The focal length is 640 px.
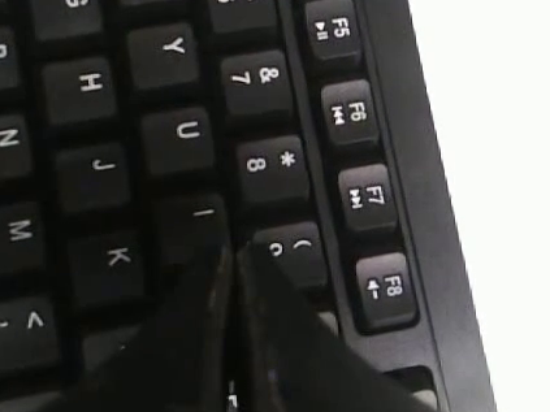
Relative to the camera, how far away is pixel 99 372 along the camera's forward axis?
75 mm

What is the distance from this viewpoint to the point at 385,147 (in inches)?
5.67

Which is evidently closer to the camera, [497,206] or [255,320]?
[255,320]

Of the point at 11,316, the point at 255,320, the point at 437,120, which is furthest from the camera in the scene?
the point at 437,120

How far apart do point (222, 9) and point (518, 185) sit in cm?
8.6

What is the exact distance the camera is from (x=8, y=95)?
0.433ft

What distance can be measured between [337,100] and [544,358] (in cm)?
8.2

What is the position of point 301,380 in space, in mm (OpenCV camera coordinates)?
(3, 19, 73)

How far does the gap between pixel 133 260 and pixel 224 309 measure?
0.047 meters

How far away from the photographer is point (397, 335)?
0.469 feet

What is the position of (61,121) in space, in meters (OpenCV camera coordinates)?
(-0.045, -0.018, 0.133)

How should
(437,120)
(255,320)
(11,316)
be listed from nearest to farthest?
(255,320), (11,316), (437,120)

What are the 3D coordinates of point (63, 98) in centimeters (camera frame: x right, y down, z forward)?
(-4.5, -2.3, 13.3)

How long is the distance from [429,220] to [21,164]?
0.089m

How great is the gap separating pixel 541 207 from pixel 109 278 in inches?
4.19

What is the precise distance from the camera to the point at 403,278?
0.141 metres

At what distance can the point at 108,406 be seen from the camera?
0.066m

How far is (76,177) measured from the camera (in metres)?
0.134

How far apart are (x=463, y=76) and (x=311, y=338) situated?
10.4cm

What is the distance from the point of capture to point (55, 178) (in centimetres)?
13.4

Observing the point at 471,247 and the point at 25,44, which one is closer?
the point at 25,44

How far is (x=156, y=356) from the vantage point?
3.10 inches

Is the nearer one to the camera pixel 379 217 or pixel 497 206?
pixel 379 217
